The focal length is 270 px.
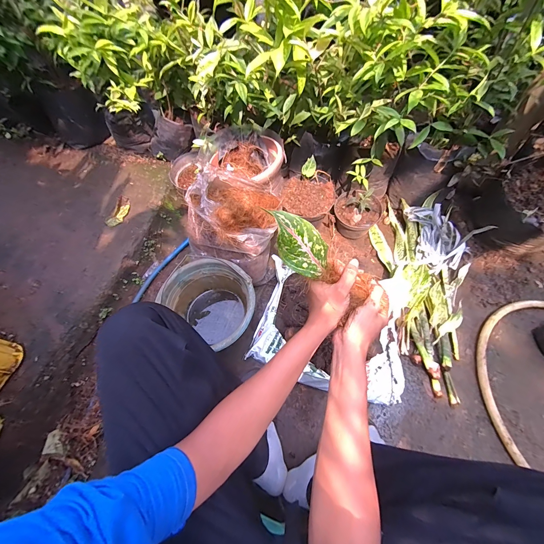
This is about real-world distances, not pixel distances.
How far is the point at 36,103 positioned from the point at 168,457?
51.86 inches

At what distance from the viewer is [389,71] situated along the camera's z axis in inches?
24.00

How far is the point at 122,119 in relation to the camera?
3.241ft

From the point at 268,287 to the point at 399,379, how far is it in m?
0.437

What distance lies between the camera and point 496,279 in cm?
80.6

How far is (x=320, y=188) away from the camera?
849mm

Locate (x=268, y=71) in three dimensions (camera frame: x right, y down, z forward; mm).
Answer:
(-11, -564, 758)

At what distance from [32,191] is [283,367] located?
1.234m

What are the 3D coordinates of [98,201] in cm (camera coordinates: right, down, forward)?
(-65.5, -26.6, 102.0)

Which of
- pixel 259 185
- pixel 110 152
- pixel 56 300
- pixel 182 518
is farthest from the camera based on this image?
pixel 110 152

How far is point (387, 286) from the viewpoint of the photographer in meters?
0.742

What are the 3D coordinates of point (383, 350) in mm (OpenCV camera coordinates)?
(291, 205, 702)

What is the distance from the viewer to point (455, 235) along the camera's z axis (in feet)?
2.671

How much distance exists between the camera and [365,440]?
14.29 inches

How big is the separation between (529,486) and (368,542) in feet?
0.600

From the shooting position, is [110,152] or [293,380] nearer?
[293,380]

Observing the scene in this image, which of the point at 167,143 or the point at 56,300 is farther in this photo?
the point at 167,143

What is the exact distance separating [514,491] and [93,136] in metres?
1.518

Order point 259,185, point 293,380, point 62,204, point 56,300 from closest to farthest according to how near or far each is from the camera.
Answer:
point 293,380 < point 259,185 < point 56,300 < point 62,204

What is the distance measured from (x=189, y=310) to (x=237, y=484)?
1.460ft

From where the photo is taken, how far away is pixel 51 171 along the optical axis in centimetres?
109.8

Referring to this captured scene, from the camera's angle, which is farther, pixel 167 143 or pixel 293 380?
pixel 167 143

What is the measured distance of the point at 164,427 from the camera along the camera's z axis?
1.335 ft
